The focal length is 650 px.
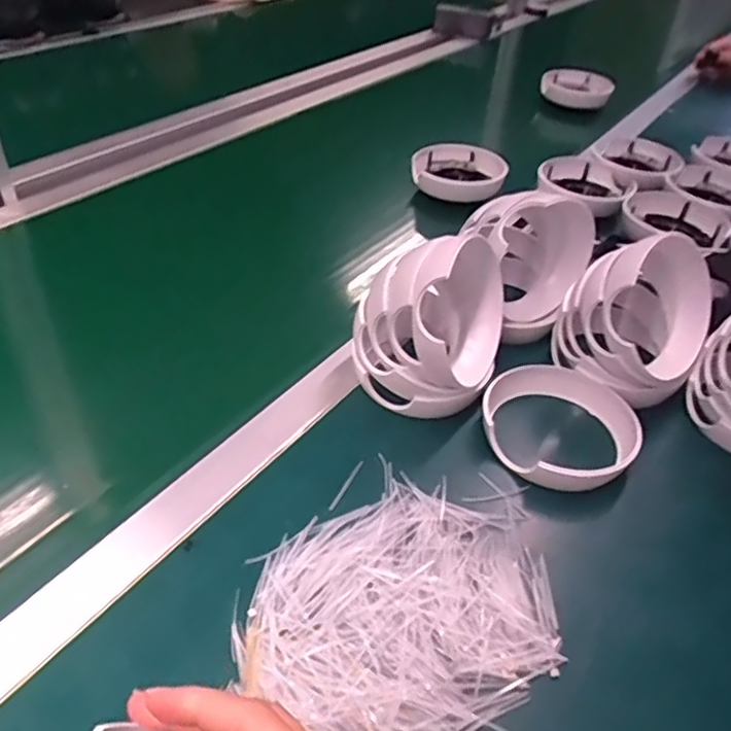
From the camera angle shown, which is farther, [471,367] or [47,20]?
[47,20]

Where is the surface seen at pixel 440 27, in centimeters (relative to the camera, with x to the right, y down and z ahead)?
(17.5, -79.4, 153.7)

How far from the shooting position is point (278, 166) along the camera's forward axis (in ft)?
4.171

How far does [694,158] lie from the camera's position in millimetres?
958

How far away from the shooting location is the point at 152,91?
155.3cm

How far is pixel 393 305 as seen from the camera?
48.2cm

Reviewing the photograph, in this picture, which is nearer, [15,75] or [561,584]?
[561,584]

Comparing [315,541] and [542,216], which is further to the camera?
[542,216]

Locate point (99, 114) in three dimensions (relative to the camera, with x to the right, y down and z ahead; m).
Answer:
(-0.566, -0.533, 1.392)

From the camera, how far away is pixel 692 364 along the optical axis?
1.828ft

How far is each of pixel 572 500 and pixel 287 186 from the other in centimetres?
98.8

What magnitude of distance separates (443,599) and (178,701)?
0.210m

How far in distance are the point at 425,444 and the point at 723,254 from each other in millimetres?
390

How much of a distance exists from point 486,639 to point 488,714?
0.130 ft

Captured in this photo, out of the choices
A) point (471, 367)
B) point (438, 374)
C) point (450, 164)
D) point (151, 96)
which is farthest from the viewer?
point (151, 96)

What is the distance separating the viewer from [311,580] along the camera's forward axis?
0.406 meters

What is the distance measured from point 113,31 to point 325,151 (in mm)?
541

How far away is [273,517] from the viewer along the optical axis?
17.62 inches

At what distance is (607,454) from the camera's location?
0.548 m

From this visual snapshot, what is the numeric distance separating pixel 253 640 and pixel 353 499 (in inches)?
4.72

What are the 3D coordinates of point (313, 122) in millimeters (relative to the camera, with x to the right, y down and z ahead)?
(-97, -456, 1226)

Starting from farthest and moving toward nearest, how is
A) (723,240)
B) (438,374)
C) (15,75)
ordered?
(15,75)
(723,240)
(438,374)

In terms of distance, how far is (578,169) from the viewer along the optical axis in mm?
869
